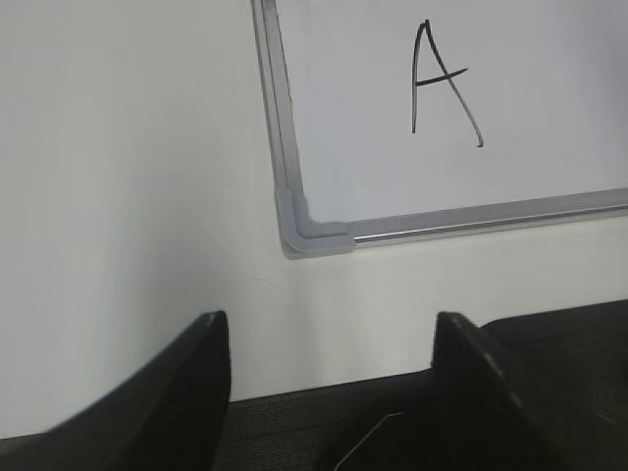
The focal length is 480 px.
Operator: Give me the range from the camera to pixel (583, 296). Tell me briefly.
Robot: Roughly 32.1 cm from the viewpoint.
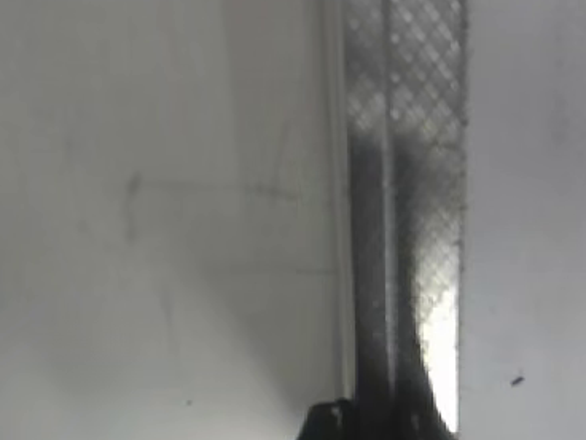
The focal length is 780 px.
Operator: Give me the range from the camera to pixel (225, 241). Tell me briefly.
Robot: Roughly 10.9 cm from the viewpoint.
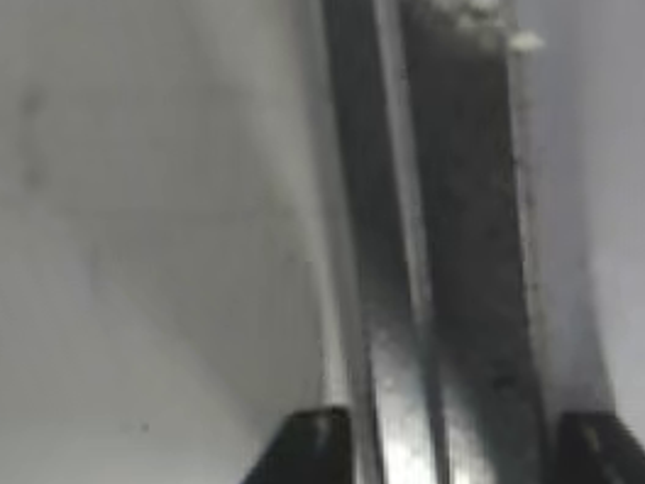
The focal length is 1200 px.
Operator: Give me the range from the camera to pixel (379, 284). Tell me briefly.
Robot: Roughly 10.6 cm from the viewpoint.
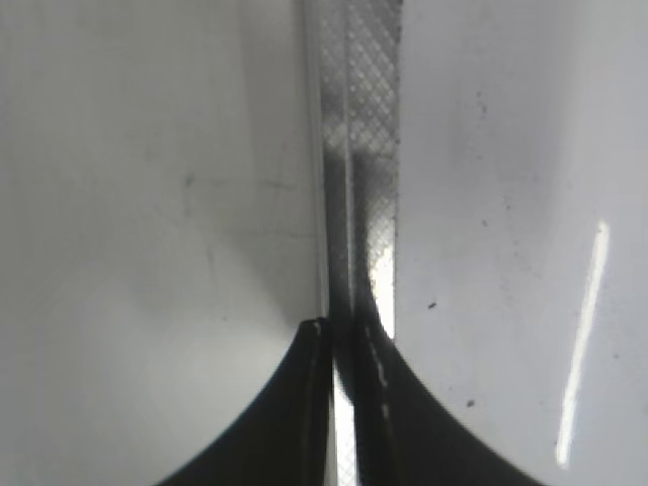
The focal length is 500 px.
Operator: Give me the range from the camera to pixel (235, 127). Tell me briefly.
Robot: Roughly 9.5 cm from the viewpoint.
